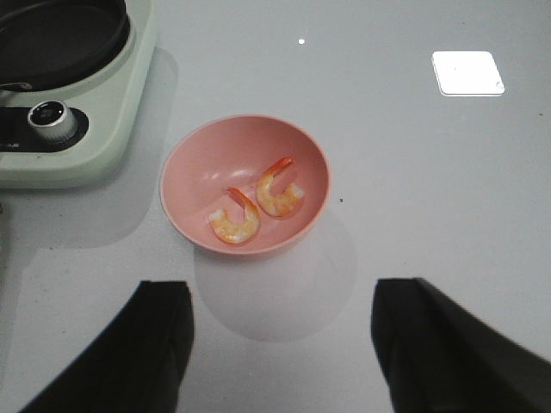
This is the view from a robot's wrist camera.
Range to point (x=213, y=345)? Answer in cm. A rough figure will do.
32cm from the camera.
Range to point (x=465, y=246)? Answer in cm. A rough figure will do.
36cm from the camera.
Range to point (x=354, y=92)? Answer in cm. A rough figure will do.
47cm from the camera.
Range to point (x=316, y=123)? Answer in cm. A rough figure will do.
44cm from the camera.
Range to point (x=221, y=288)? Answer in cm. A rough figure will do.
35cm from the camera.
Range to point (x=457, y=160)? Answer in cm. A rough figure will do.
41cm from the camera.
